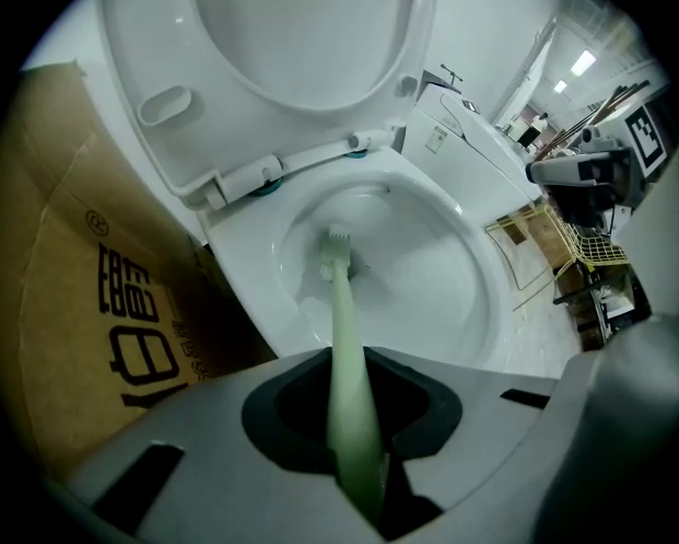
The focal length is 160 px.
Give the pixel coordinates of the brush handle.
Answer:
(353, 416)

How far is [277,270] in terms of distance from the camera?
16.0cm

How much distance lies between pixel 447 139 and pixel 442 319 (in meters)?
0.641

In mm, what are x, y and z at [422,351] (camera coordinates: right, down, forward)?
(138, 134, 244)

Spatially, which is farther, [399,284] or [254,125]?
[399,284]

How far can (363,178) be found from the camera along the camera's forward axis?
0.827ft

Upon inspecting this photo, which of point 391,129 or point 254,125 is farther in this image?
point 391,129

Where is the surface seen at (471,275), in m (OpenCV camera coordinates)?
(0.236, 0.007, 0.248)

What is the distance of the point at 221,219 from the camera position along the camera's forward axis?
0.544 ft

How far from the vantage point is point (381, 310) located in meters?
0.334

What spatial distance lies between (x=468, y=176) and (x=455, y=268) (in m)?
0.501

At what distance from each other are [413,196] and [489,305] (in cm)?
22.5

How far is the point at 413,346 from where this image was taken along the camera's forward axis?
0.847ft

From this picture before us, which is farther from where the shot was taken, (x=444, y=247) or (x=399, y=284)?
(x=399, y=284)

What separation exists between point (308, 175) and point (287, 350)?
0.711ft

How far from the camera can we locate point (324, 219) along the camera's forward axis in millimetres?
290

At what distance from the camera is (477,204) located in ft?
1.757

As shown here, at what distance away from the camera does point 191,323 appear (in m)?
0.181
